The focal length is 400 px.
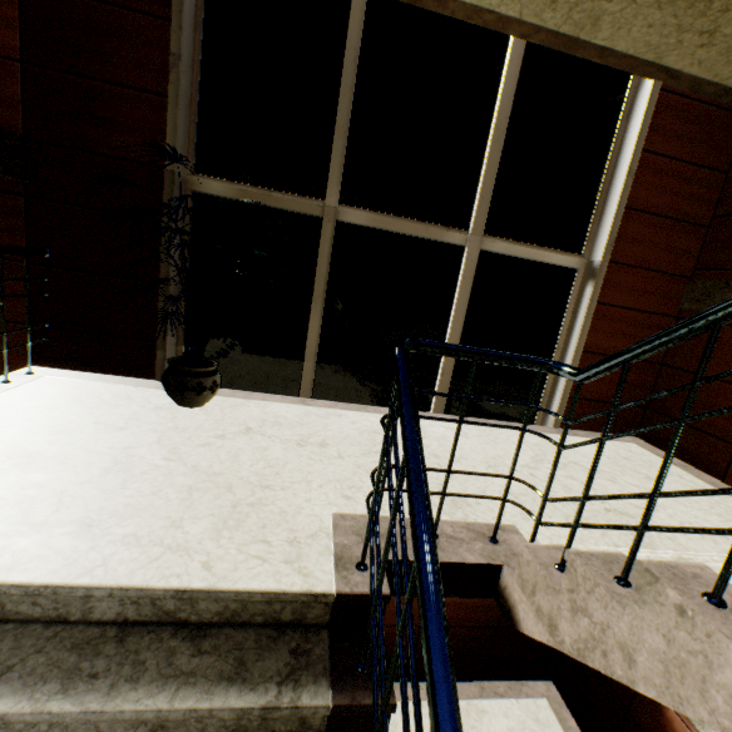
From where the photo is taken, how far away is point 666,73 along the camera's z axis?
3424mm

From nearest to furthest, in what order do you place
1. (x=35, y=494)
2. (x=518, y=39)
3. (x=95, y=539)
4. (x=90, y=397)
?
(x=95, y=539) → (x=35, y=494) → (x=90, y=397) → (x=518, y=39)

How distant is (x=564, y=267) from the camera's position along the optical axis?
404cm

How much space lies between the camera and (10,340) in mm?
3430

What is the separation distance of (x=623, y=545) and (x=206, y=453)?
8.19 feet

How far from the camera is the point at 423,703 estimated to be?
460 centimetres

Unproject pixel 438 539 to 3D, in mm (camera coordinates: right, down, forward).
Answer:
(365, 879, 1984)

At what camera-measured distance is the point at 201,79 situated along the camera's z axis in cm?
332

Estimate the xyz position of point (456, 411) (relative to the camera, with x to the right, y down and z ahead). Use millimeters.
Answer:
(981, 502, 4268)

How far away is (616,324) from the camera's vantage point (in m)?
4.07

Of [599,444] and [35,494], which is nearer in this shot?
[599,444]

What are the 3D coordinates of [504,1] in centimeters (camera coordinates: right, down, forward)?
(102, -266, 299)

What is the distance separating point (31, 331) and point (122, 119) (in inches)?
73.1

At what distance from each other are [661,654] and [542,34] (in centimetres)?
413

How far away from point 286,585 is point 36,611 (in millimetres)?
865

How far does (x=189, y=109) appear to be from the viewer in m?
3.35

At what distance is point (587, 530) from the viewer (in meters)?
2.29

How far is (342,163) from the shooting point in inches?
139

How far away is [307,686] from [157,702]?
0.47 meters

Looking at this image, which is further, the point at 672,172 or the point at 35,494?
the point at 672,172

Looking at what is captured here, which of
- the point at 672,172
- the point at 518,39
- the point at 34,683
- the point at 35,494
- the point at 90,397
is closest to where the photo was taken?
the point at 34,683

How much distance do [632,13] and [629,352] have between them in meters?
2.98
